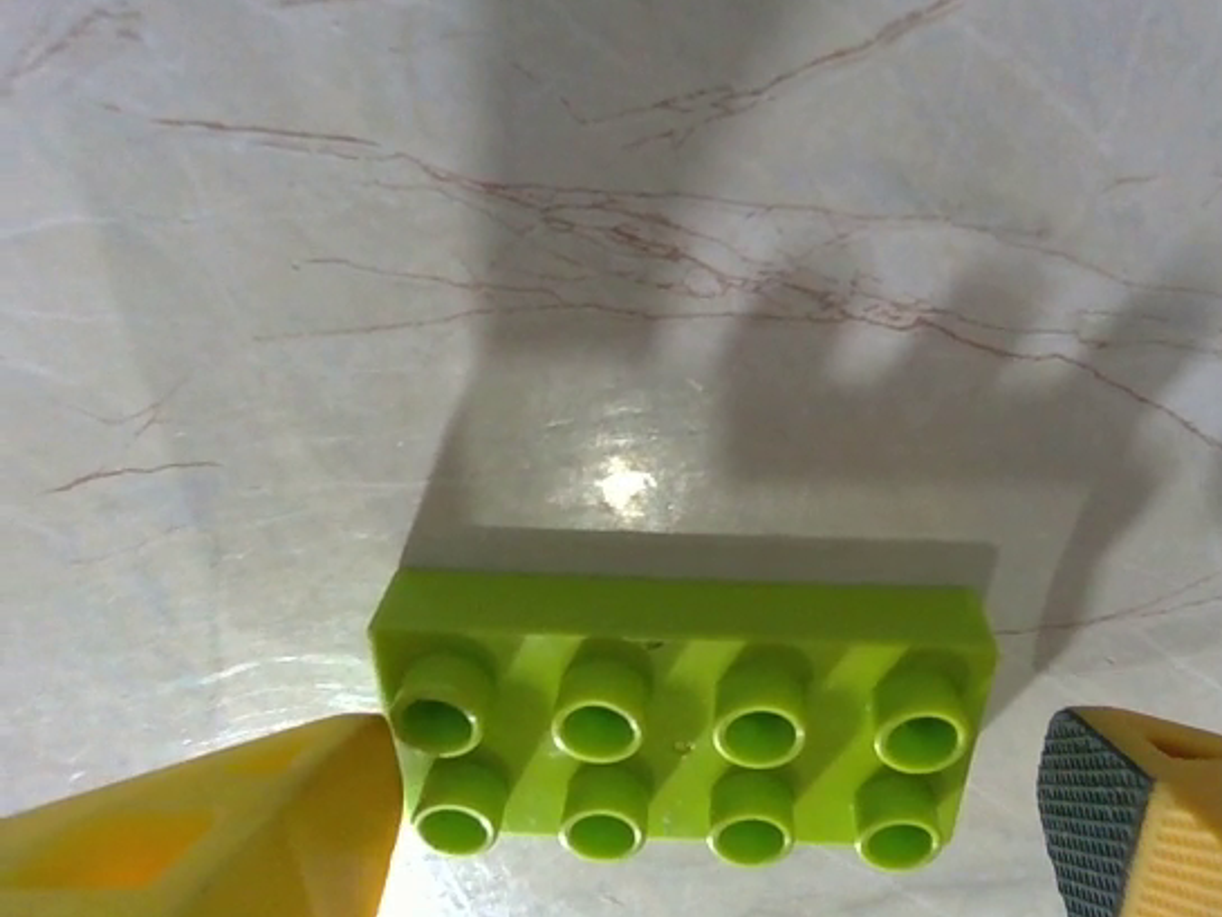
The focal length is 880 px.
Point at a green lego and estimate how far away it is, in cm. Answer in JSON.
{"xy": [606, 714], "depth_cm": 8.9}
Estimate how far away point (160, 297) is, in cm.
8.1
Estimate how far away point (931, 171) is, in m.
0.074
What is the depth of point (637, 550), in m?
0.093
